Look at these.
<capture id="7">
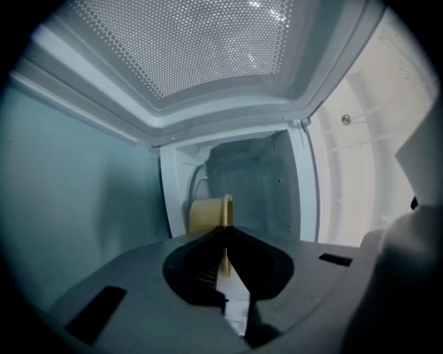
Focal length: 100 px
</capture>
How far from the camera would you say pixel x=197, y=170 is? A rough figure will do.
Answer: About 226 mm
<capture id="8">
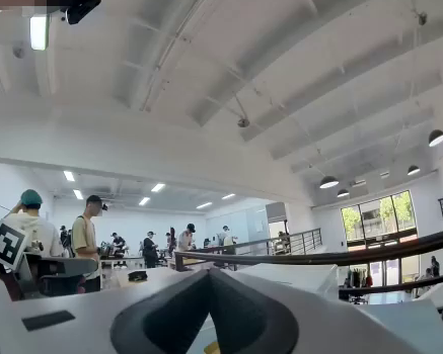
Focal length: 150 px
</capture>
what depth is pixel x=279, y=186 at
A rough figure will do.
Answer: About 4710 mm
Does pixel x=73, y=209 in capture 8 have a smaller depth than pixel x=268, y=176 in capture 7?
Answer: No
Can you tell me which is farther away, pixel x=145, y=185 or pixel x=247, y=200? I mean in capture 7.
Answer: Pixel x=247, y=200
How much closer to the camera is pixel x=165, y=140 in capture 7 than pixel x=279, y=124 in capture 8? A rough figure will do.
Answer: 3603 mm
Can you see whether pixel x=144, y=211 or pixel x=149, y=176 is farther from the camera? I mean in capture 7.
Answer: Pixel x=149, y=176
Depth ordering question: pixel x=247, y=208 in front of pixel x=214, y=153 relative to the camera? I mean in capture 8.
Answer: No
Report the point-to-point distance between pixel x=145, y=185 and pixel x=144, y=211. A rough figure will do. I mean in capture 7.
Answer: About 40 mm
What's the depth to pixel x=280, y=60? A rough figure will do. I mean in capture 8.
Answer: About 2237 mm
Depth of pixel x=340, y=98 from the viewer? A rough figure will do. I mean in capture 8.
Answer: About 2844 mm
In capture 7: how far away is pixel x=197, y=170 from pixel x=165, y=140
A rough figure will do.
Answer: About 102 mm
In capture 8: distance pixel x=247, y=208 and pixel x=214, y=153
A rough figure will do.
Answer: About 3274 mm
